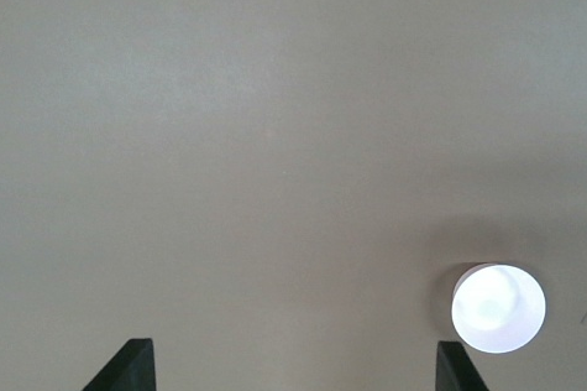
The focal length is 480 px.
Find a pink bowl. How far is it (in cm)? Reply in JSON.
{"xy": [498, 308], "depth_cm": 65.0}
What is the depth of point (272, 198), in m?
0.640
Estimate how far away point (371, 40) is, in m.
0.602
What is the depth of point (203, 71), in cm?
61.6
